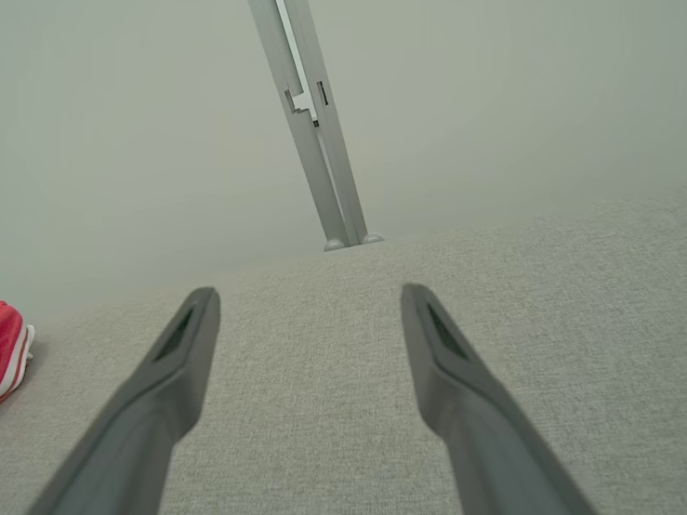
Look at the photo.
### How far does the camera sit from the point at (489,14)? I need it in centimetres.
approximately 62.9 centimetres

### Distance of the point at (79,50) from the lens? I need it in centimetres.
approximately 70.2 centimetres

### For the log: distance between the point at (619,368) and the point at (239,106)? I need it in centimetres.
approximately 63.5 centimetres

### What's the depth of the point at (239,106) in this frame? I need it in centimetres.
approximately 72.3 centimetres

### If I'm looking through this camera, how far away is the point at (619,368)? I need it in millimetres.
approximately 260 millimetres

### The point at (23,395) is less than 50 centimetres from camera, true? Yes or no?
yes

